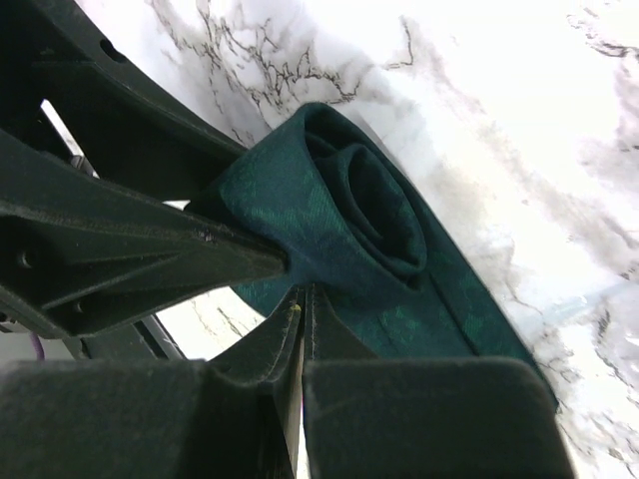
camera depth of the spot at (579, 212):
5.4in
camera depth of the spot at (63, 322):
5.1in
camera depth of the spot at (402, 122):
6.2in
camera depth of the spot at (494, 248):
6.1in
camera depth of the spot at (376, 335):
6.9in
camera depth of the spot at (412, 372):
1.3in
